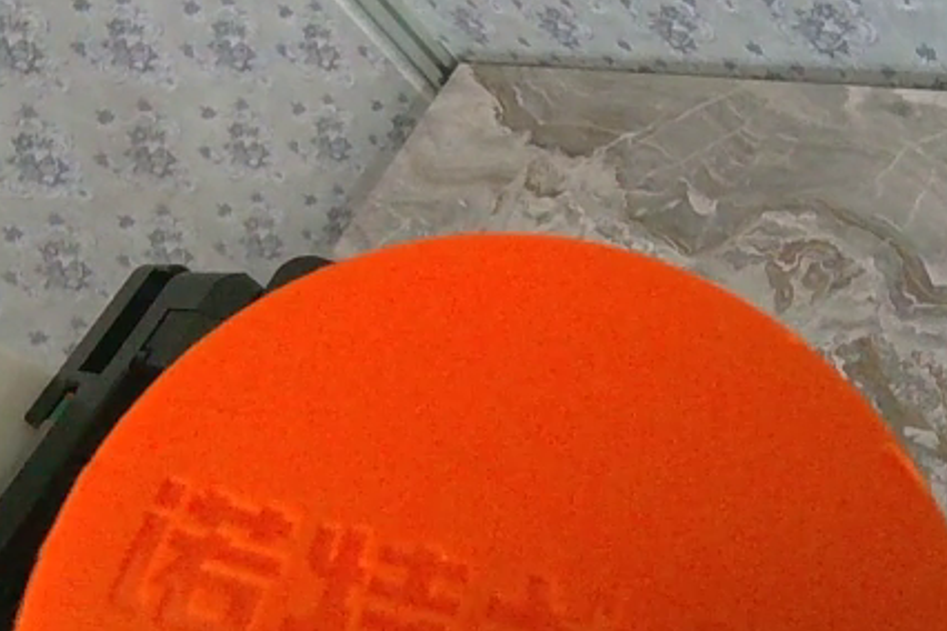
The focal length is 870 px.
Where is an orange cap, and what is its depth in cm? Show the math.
Pixel: (499, 523)
Endpoints: (58, 524), (945, 524)
Apparent size = 945 - 58 = 887 px
Physical size ≈ 5.3 cm
Depth = focal length * physical size / apparent size = 870 * 5.3 / 887 = 5.2 cm
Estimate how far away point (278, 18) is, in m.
0.773
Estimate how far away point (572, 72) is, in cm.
72.0
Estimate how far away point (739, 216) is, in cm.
54.1
